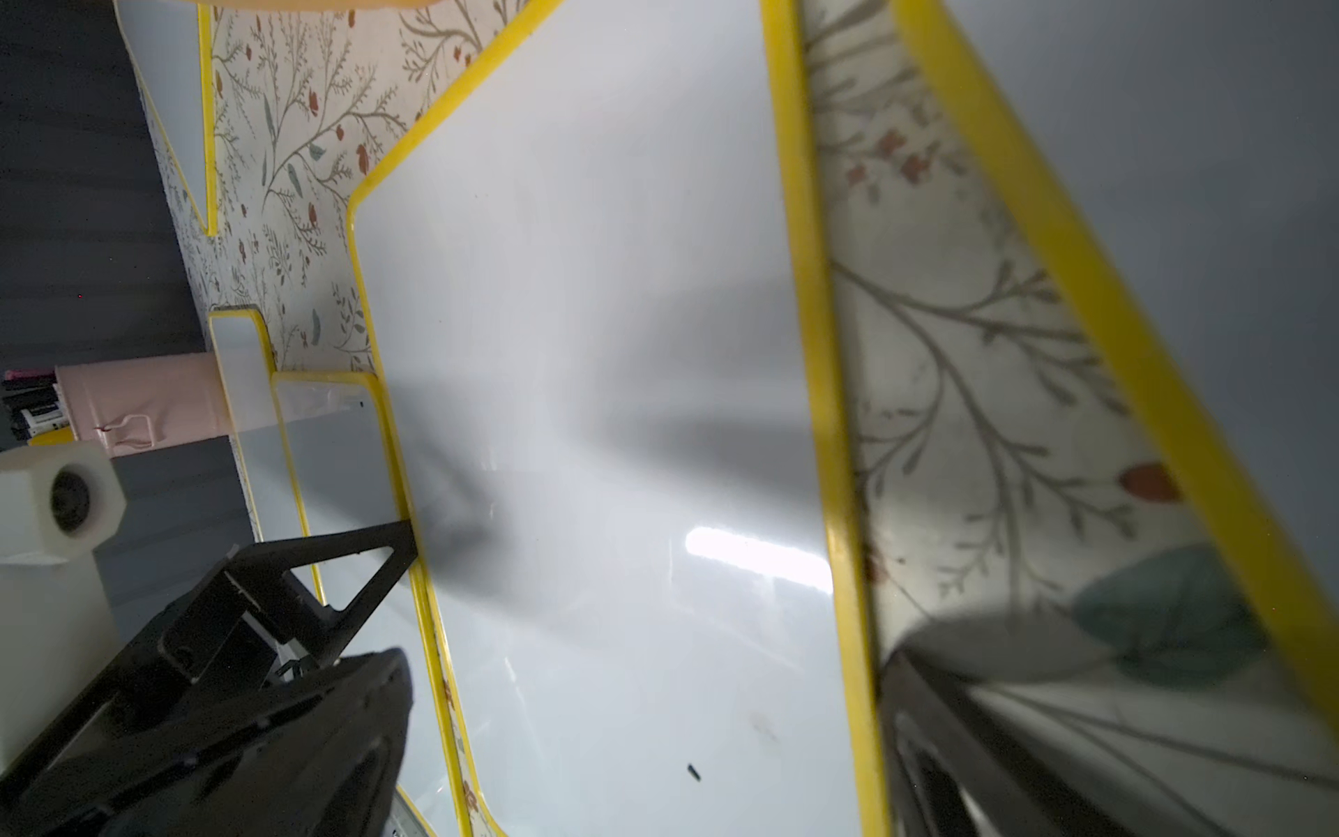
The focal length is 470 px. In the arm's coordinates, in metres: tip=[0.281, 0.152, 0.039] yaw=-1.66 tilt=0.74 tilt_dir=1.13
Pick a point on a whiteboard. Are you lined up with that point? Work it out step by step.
Whiteboard: pixel (602, 363)
Where the gripper would land if lowered straight down: (735, 601)
Offset right in the picture: about -0.044 m
Offset up in the picture: about 0.053 m
Picture right, in the arm's axes = (cos(yaw), sin(yaw)) = (cos(-1.66), sin(-1.66)) = (-0.089, -0.996)
Picture up, in the arm's axes = (-sin(yaw), cos(yaw)) = (0.996, -0.089)
Move = offset right * picture right + offset up * picture up = -0.044 * (-0.089, -0.996) + 0.053 * (0.996, -0.089) = (0.057, 0.039) m
Target = tip + move = (0.281, 0.152) + (0.057, 0.039) = (0.338, 0.191) m
Distance to move = sqrt(0.057^2 + 0.039^2) = 0.069 m
Lined up (within 0.02 m)? 0.069 >= 0.02, so no
